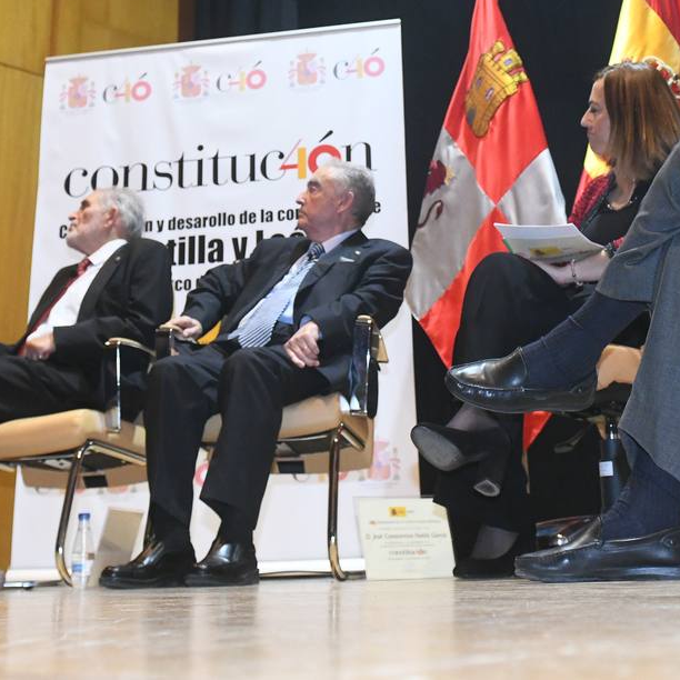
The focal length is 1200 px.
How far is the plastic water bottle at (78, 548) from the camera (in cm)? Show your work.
Endpoints: (81, 509), (79, 588)
True size ≈ 25.0 cm
Size in pixels = √((81 - 79)² + (588 - 509)²) = 79 px
Distance from the camera = focal length · true size / size in pixels = 1200 · 25.0 / 79 = 379.7 cm
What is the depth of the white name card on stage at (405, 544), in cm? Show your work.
Endpoints: (359, 538), (452, 538)
True size ≈ 22.0 cm
Size in pixels = 452 - 359 = 93 px
Distance from the camera = focal length · true size / size in pixels = 1200 · 22.0 / 93 = 283.9 cm
